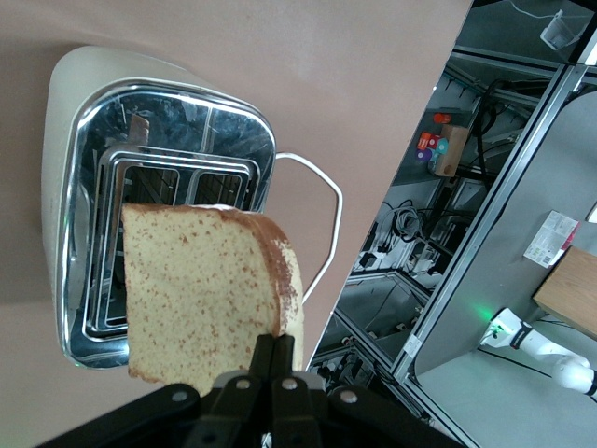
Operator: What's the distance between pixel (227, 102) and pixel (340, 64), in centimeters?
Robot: About 30.9 cm.
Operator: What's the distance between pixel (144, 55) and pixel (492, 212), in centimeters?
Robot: About 107.2 cm.
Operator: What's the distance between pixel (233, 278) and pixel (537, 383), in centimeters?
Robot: About 191.5 cm.
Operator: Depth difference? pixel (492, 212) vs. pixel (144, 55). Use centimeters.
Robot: About 74.8 cm.
